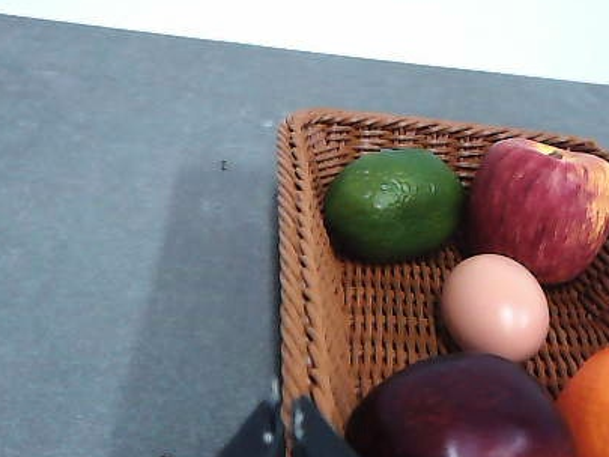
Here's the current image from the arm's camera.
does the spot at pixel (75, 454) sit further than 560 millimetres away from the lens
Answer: no
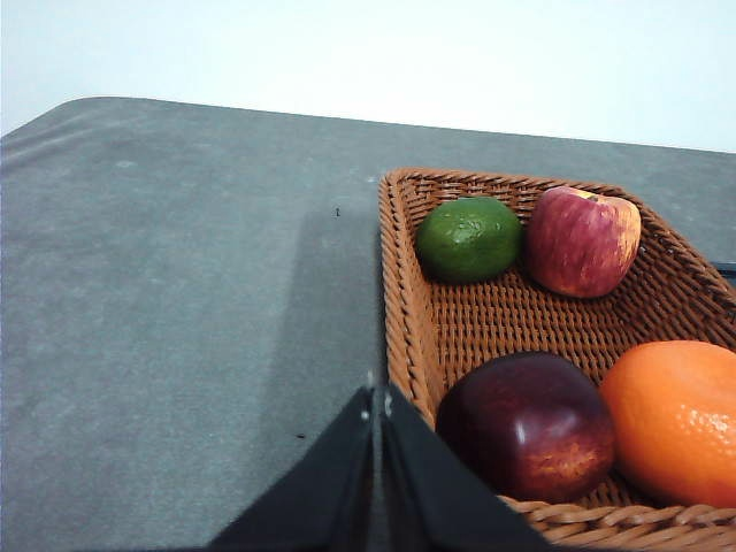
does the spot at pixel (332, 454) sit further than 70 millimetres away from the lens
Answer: yes
